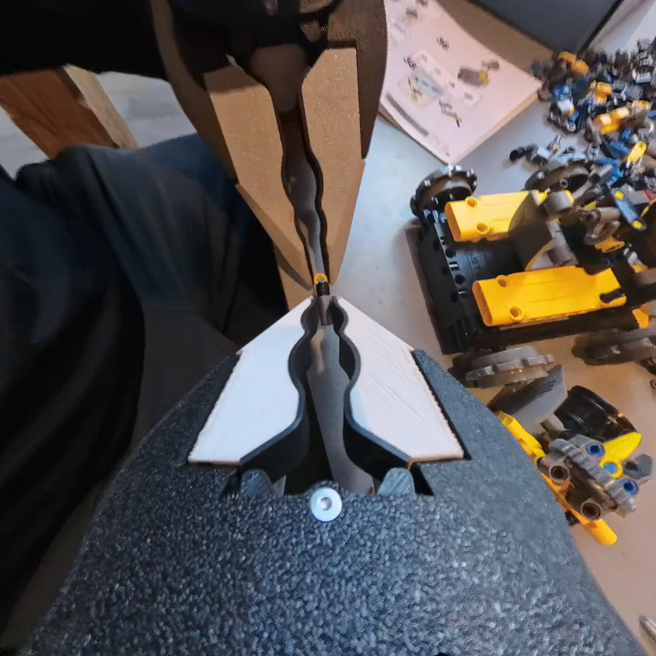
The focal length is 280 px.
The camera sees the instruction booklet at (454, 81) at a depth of 23 cm.
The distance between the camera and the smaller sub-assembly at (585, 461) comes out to 10 cm.
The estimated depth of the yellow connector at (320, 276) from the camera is 16 cm.
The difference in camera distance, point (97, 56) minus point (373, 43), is 11 cm.
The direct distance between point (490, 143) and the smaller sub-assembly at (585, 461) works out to 23 cm.
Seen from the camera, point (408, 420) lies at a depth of 7 cm.
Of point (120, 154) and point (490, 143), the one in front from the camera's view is point (490, 143).
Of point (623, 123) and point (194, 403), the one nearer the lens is point (194, 403).
